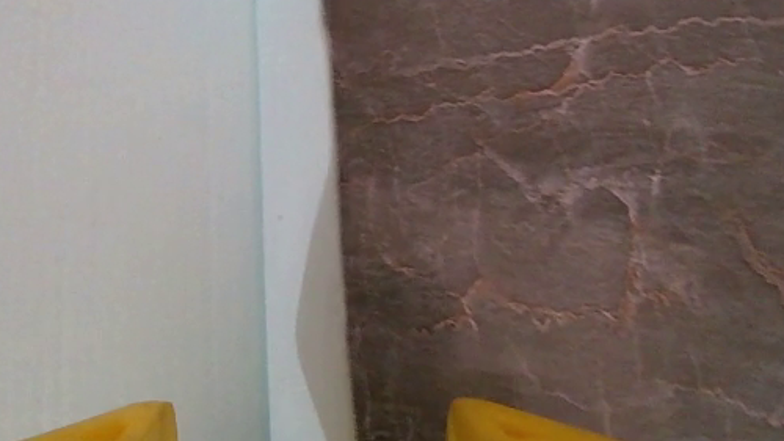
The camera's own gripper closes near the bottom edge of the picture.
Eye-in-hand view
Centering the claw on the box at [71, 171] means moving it 5.4 cm left and 1.7 cm up.
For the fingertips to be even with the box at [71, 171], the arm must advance 5.9 cm.
